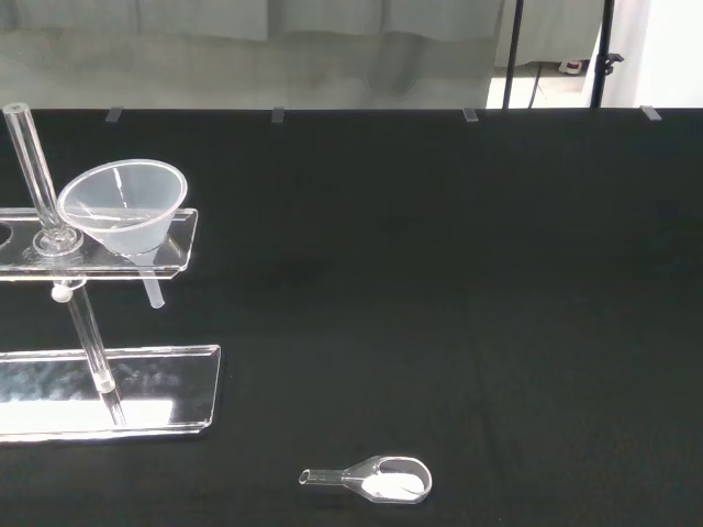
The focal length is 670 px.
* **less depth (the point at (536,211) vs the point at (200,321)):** point at (200,321)
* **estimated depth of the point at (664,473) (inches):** 22.5
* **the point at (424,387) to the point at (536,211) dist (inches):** 13.3
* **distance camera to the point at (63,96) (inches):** 50.9
